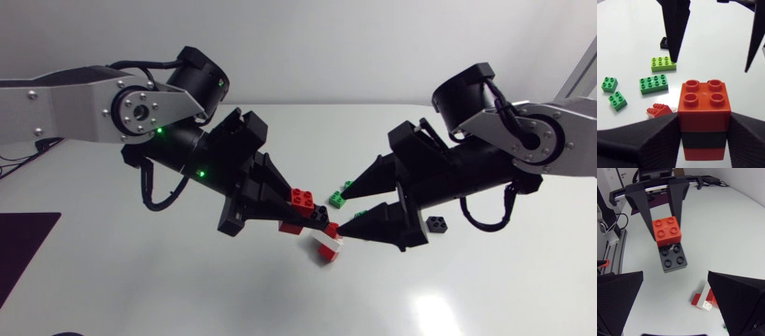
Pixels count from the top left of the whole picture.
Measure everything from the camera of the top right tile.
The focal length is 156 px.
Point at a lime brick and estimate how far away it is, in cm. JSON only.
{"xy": [663, 63], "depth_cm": 37.8}
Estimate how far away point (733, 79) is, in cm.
39.3
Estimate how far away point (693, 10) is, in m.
0.623
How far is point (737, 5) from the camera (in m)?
0.725
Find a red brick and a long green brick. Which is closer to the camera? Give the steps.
Red brick: pixel (705, 101), depth ≈ 9.7 cm
Long green brick: pixel (654, 84), depth ≈ 33.3 cm
Depths: 9.7 < 33.3
Closer: red brick
